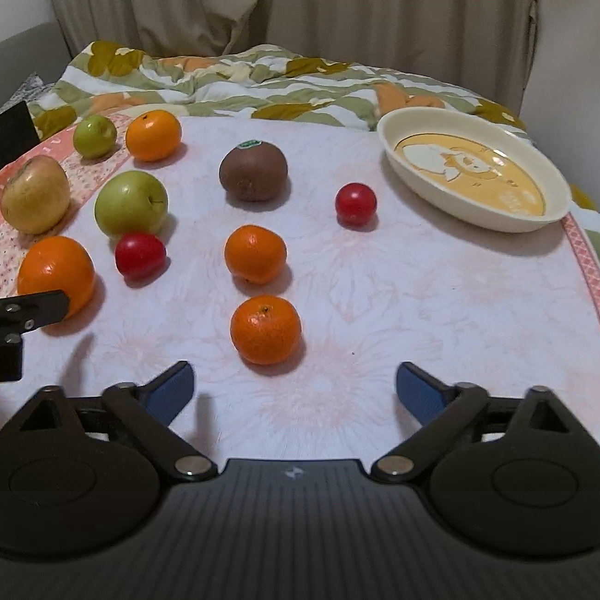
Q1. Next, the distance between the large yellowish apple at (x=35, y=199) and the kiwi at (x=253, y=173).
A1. 186 mm

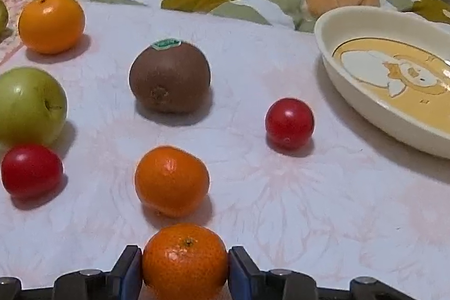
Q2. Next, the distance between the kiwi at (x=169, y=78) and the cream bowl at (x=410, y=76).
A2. 219 mm

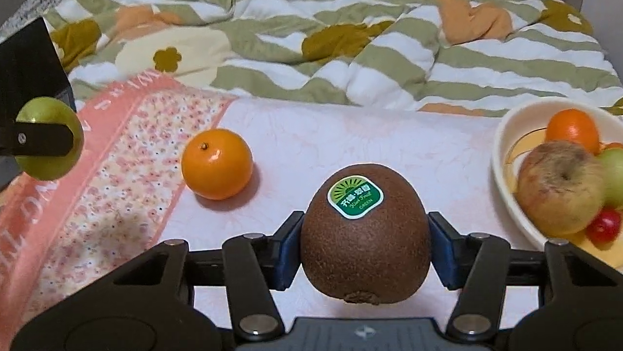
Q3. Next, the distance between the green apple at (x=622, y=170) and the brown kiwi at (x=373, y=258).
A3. 255 mm

